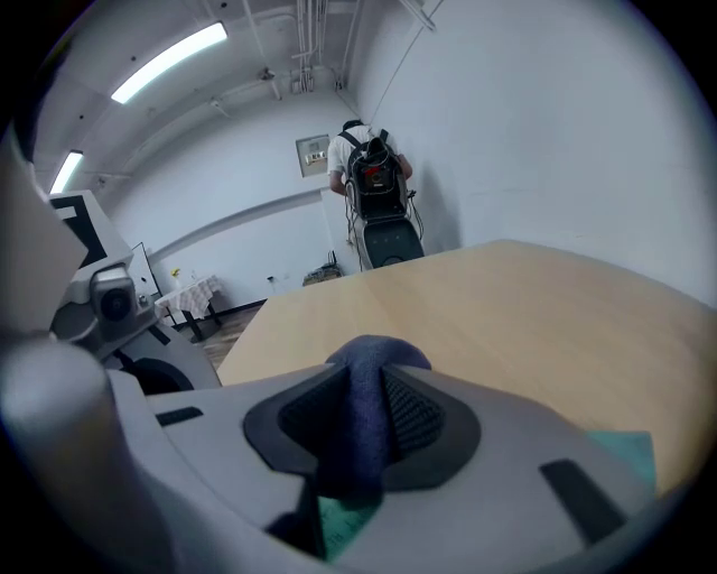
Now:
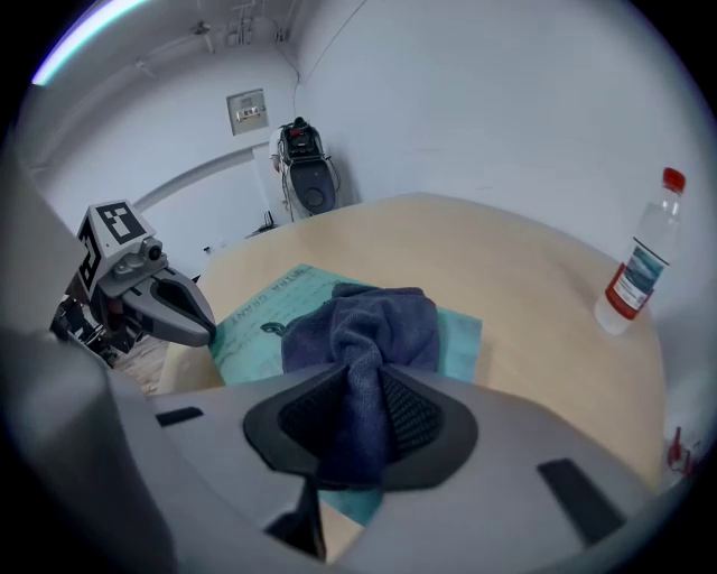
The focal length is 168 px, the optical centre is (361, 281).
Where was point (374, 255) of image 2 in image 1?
[507, 354]
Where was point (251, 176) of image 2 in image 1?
[318, 216]
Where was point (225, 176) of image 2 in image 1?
[294, 214]
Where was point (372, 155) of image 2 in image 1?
[444, 198]
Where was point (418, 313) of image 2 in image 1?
moved
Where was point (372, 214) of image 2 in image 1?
[467, 272]
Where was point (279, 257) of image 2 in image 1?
[352, 331]
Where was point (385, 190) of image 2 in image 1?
[460, 236]
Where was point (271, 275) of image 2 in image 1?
hidden
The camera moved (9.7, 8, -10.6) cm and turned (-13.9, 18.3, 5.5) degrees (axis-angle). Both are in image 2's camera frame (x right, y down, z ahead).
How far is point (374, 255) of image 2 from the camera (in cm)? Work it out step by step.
In image 1: (507, 354)
Lens distortion: too large to triangulate
Depth by eye ≈ 32.8 cm
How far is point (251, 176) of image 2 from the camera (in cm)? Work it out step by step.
In image 1: (318, 216)
Lens distortion: too large to triangulate
Depth by eye ≈ 188.3 cm
